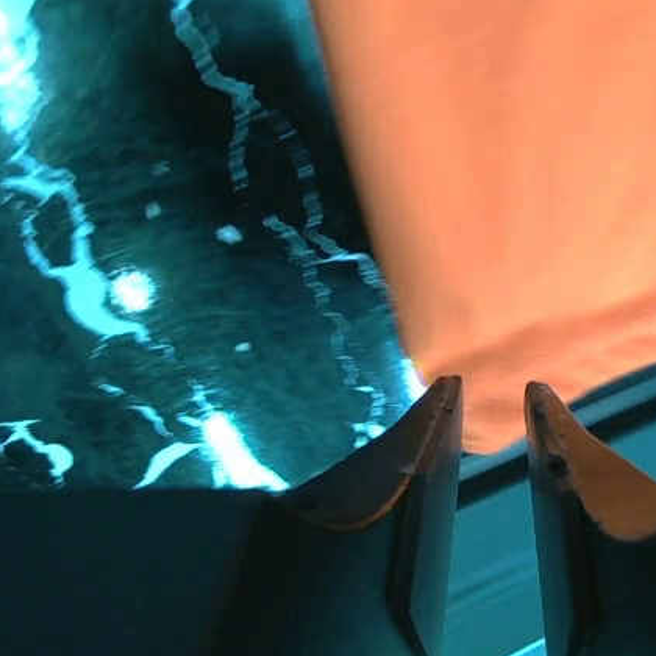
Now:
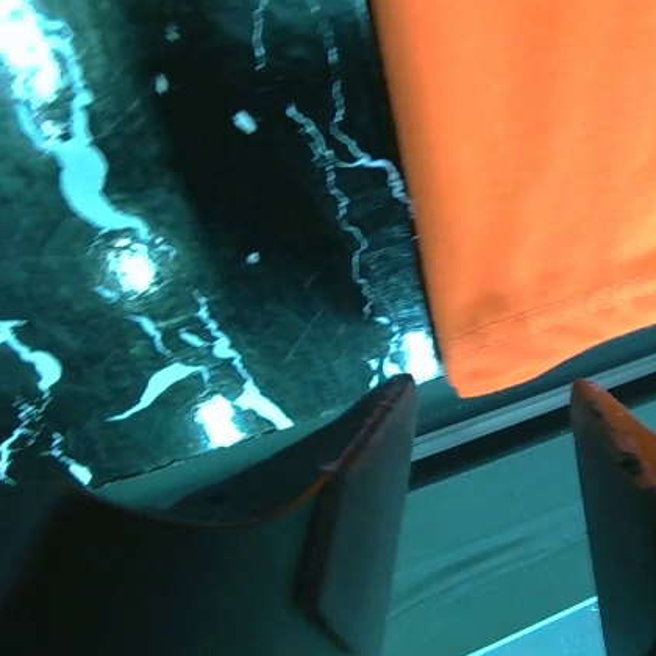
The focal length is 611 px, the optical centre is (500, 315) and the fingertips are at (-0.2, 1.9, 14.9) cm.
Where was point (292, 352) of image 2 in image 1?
[284, 424]
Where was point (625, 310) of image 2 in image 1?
[600, 359]
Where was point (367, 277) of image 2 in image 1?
[350, 354]
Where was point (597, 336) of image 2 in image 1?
[577, 386]
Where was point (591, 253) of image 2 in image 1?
[562, 311]
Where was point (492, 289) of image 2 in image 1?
[472, 347]
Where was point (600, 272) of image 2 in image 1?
[573, 327]
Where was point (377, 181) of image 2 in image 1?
[352, 272]
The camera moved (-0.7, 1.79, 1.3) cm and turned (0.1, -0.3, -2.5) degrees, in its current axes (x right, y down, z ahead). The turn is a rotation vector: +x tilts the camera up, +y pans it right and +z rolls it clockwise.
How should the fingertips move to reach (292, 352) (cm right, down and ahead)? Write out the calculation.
Same point in image 1: (284, 424)
Lens distortion: small
Without the rotation = (284, 424) rotated by (-0.1, 0.3, 2.5) degrees = (283, 415)
Disparity in y = 415 - 352 = 63 px
Pixels from centre = 415 - 315 = 100 px
Depth = (focal length * move down - pixels from centre * move ahead) / disparity = (611 * 1.79 - 100 * 1.3) / 63 = (1093.69 - 130) / 63 = 963.69 / 63 = 15.3 cm
Right of the camera = (x - centre x) * depth / focal length = (292 - 500) * 15.3 / 611 = -5.2 cm
Down from the camera = (y - centre y) * depth / focal length = (352 - 315) * 15.3 / 611 = 0.9 cm
Offset = (right, down, depth) - fingertips = (-5.2, 0.9, 15.3) - (-0.2, 1.9, 14.9) = (-5.0, -1.0, 0.4) cm
Between the fingers? no
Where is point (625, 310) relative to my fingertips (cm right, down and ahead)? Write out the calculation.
Same point in image 1: (600, 359)
Lens distortion: small
Without the rotation = (600, 359) rotated by (-0.1, 0.3, 2.5) degrees = (601, 365)
Disparity in y = 365 - 310 = 55 px
Pixels from centre = 365 - 315 = 50 px
Depth = (focal length * move down - pixels from centre * move ahead) / disparity = (611 * 1.79 - 50 * 1.3) / 55 = (1093.69 - 65) / 55 = 1028.69 / 55 = 18.7 cm
Right of the camera = (x - centre x) * depth / focal length = (625 - 500) * 18.7 / 611 = 3.8 cm
Down from the camera = (y - centre y) * depth / focal length = (310 - 315) * 18.7 / 611 = -0.2 cm
Offset = (right, down, depth) - fingertips = (3.8, -0.2, 18.7) - (-0.2, 1.9, 14.9) = (4.0, -2.1, 3.8) cm
Between the fingers? no
